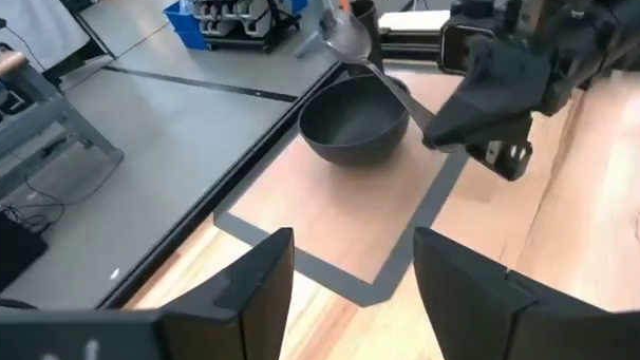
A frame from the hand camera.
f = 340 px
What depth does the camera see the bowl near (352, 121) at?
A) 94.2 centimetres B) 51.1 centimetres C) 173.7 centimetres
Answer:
B
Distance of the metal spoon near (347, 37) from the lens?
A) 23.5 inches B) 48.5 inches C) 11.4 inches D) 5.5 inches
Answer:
C
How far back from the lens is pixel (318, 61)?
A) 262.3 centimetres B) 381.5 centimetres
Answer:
A
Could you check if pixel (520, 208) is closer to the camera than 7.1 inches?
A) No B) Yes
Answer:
A
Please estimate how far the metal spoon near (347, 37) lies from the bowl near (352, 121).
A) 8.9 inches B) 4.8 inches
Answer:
A
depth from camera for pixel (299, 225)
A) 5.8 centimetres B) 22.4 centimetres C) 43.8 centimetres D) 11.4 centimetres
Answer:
C
